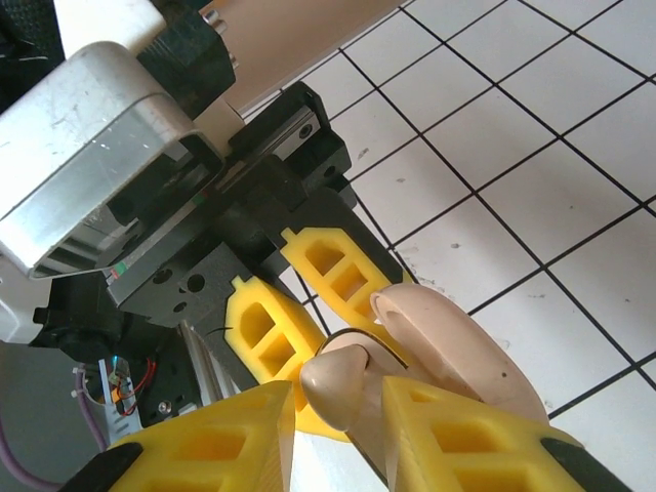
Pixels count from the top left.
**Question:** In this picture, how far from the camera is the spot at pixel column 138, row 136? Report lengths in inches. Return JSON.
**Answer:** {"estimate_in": 2.7}

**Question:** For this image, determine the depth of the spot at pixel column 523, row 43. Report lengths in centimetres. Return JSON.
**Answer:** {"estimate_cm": 46.4}

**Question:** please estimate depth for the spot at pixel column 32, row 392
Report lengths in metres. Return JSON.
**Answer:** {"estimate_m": 0.503}

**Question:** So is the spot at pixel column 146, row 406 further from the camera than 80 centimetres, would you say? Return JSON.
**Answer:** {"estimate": false}

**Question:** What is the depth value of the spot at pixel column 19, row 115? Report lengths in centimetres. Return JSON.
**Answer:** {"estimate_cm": 6.8}

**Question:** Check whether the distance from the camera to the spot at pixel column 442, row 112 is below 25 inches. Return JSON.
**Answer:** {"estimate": true}

